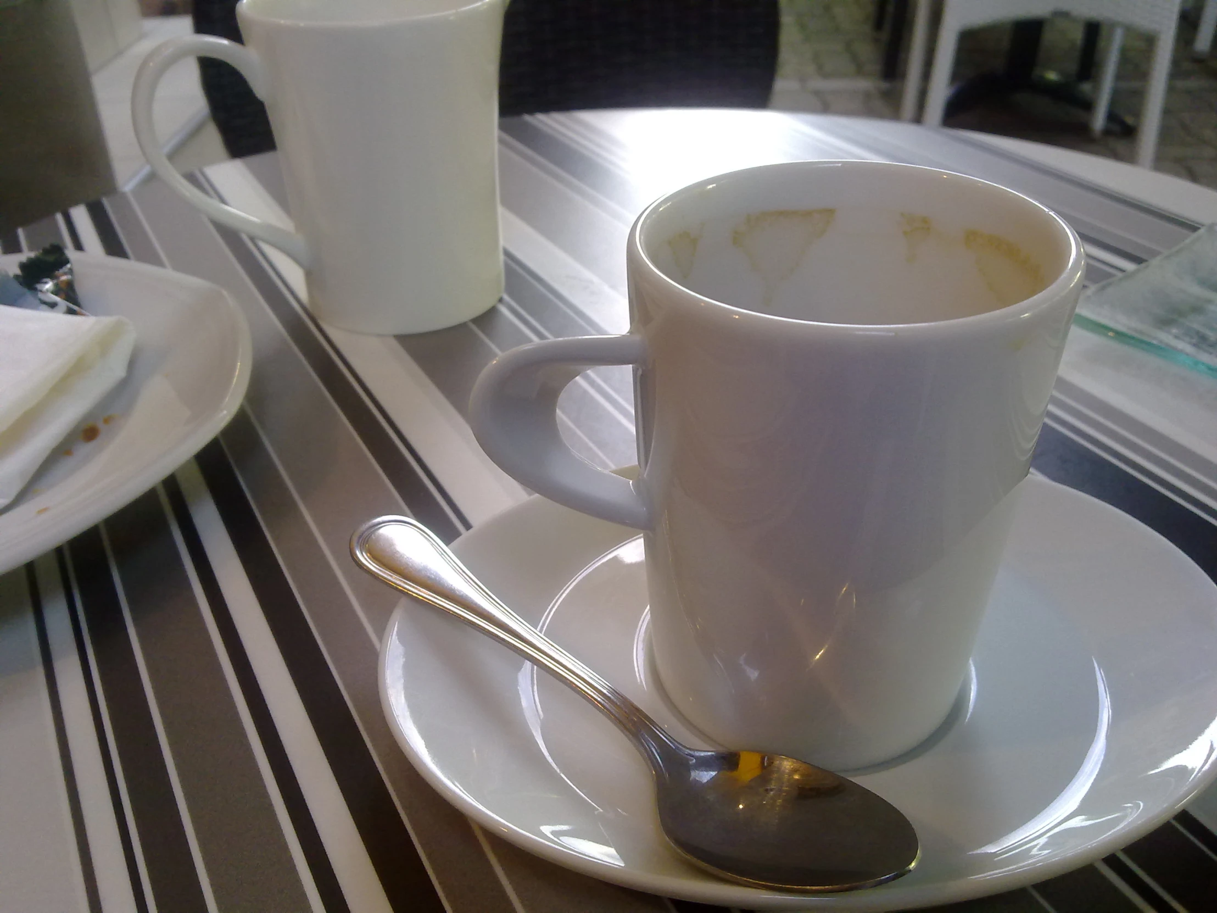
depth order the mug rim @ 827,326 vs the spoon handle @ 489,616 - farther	spoon handle
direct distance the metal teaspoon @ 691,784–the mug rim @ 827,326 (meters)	0.085
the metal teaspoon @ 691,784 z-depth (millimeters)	231
